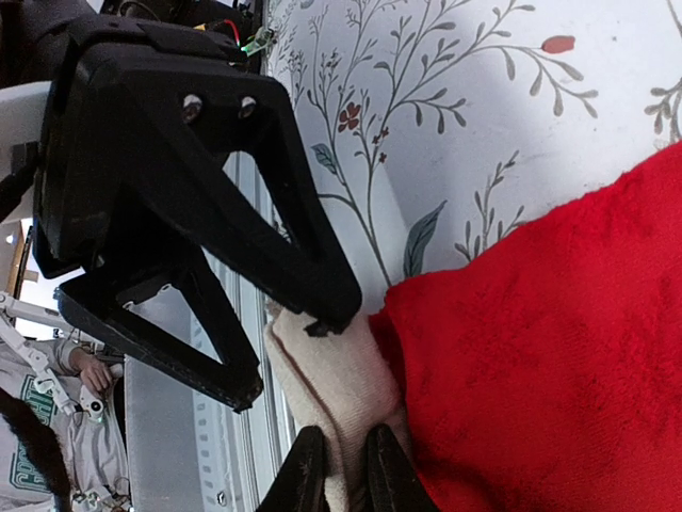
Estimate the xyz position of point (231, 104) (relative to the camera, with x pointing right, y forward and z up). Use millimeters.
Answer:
(-30, 89, 40)

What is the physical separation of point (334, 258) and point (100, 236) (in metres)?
0.076

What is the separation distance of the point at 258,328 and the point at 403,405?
0.108m

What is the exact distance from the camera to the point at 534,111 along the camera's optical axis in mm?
89

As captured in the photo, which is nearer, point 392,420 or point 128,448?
point 392,420

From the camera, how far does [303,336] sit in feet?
0.314

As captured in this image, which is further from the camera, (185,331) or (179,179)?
(185,331)

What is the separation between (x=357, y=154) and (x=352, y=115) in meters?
0.022

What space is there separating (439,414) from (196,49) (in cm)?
12.2

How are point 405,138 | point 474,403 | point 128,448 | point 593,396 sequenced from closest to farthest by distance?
point 593,396 → point 474,403 → point 405,138 → point 128,448

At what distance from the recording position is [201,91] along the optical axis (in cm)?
7.8

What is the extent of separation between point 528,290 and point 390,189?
0.065 m

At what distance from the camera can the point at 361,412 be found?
0.281 ft

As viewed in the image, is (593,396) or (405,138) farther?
(405,138)

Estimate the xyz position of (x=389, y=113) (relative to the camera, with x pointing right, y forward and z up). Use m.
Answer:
(0.019, 0.136, 0.055)

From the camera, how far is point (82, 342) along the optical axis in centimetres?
71.2

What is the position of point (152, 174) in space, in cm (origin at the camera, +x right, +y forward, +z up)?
(-4.1, 6.9, 1.7)

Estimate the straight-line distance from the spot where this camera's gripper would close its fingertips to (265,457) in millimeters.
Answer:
89

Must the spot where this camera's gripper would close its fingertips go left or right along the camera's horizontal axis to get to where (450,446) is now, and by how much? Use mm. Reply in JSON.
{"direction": "right", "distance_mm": 26}

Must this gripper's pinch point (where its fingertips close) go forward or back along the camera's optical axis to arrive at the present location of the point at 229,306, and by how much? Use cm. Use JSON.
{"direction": "forward", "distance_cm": 4.2}

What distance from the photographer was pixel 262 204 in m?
0.203

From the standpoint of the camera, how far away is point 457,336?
8.9cm

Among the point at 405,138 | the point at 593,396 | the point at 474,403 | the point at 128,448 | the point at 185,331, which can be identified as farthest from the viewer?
the point at 128,448

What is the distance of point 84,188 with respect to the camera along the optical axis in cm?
7.8

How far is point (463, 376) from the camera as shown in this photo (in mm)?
85

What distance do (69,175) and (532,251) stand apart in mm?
117

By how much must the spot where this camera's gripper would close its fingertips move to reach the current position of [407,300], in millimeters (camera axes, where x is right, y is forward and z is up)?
(17, 10, 39)
